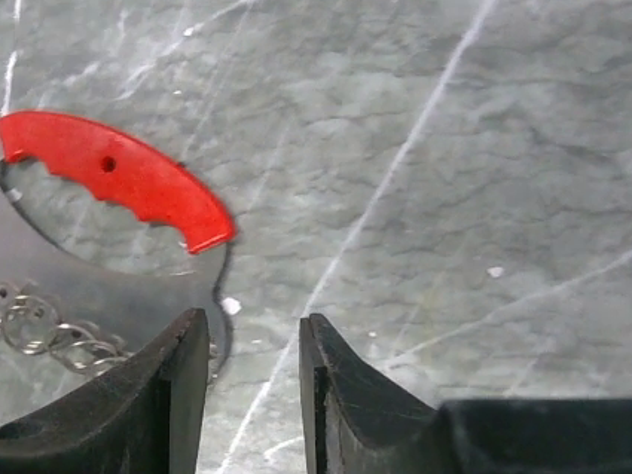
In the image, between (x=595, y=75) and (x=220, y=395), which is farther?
(x=220, y=395)

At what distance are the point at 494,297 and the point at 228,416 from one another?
0.358 ft

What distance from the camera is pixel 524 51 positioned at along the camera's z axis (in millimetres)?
205

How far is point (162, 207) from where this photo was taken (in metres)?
0.226

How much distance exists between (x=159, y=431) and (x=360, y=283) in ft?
0.426

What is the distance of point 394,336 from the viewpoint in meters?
0.212

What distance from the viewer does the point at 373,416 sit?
0.079 meters

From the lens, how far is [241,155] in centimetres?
22.6

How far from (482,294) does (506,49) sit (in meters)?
0.085

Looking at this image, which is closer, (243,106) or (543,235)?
(543,235)

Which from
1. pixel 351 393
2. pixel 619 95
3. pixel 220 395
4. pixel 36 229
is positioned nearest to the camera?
pixel 351 393

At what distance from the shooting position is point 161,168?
0.226 meters

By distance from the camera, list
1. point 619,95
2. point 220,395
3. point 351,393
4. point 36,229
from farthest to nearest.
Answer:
1. point 36,229
2. point 220,395
3. point 619,95
4. point 351,393

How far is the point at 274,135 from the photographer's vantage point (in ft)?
0.731

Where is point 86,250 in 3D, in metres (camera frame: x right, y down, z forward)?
(-0.096, 0.006, 0.240)

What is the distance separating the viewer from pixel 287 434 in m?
0.219

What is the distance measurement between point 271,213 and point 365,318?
0.173 ft

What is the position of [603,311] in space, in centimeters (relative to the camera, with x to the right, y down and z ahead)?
(9.4, 2.5, 19.7)

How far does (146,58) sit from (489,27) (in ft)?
0.433

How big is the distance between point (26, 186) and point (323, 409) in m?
0.206

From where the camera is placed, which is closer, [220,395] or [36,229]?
[220,395]

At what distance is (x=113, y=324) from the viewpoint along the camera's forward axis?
0.769 ft

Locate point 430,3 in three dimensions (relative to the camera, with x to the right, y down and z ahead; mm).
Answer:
(40, -83, 212)
